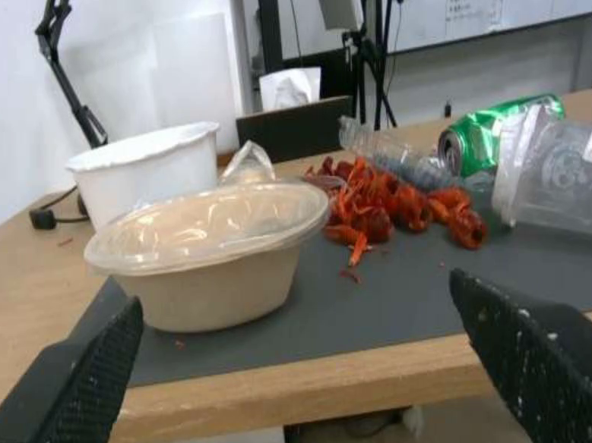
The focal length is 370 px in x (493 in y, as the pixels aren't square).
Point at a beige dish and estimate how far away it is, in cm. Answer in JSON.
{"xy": [210, 252], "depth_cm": 25.3}
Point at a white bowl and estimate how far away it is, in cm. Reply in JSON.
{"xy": [146, 171], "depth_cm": 46.8}
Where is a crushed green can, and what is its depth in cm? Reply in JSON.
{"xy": [487, 130], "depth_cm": 46.3}
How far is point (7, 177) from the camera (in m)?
0.860
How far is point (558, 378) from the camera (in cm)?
7.5
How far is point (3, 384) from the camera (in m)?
0.316
